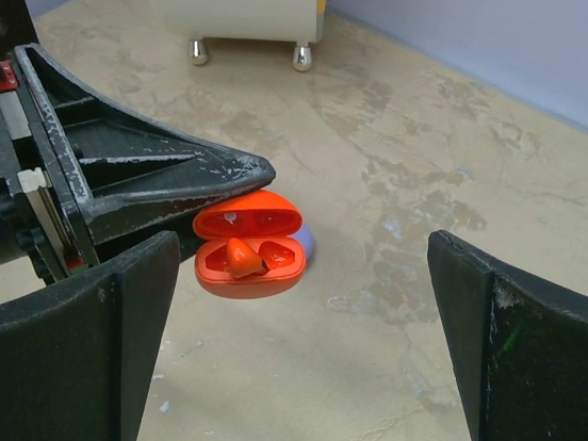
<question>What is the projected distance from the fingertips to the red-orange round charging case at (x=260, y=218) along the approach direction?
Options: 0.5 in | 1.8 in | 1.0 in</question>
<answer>1.0 in</answer>
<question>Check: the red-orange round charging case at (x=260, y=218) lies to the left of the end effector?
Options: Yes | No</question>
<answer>Yes</answer>
